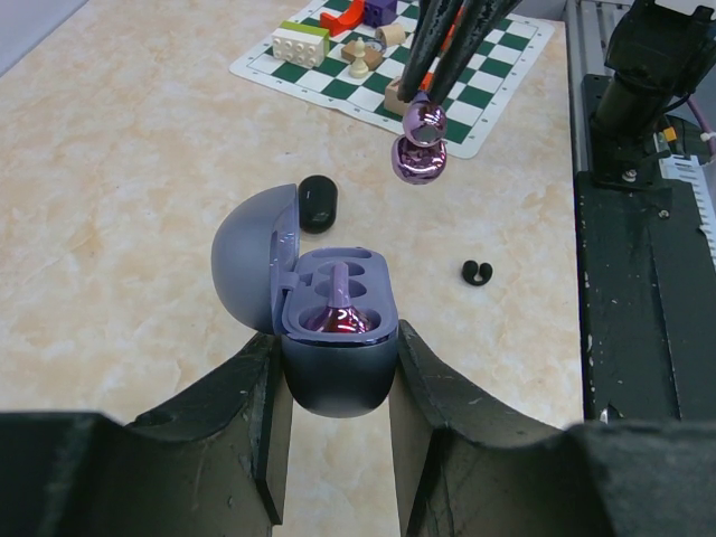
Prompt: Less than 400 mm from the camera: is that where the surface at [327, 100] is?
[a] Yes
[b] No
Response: [b] No

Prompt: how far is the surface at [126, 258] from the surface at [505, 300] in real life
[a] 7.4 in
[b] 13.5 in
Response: [b] 13.5 in

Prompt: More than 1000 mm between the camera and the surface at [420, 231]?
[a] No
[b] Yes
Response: [a] No

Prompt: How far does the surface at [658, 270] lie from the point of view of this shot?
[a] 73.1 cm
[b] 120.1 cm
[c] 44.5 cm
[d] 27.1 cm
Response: [c] 44.5 cm

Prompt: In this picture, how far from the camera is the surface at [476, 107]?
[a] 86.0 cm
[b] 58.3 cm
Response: [b] 58.3 cm

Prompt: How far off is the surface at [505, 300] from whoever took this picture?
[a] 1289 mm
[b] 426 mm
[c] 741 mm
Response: [b] 426 mm

